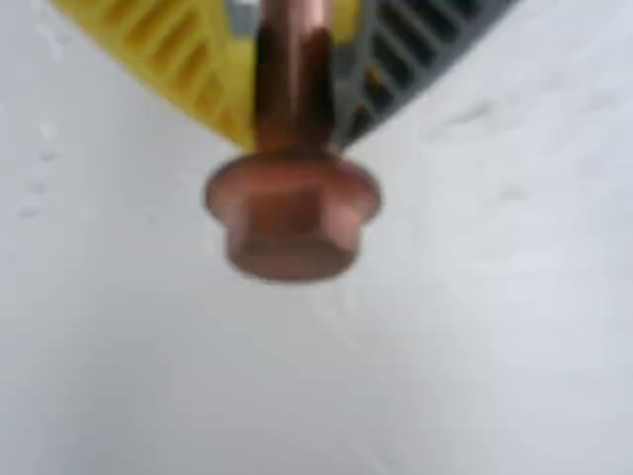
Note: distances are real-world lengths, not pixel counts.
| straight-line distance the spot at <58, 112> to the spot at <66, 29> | 1 in |
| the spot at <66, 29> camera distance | 6 in |
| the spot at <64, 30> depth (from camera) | 6 in |
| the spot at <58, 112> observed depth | 6 in |
